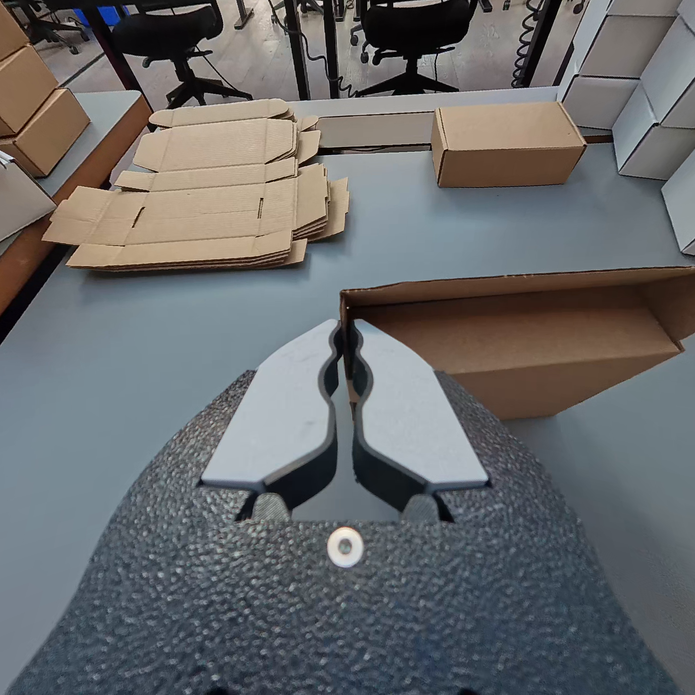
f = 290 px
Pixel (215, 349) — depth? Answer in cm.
roughly 26.7 cm
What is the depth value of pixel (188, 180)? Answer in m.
roughly 0.383 m
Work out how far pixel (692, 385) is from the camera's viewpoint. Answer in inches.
roughly 8.8 in
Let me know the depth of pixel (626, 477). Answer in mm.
roughly 197 mm
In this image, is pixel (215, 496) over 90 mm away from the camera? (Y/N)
N
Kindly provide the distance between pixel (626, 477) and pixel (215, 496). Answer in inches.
roughly 10.3 in
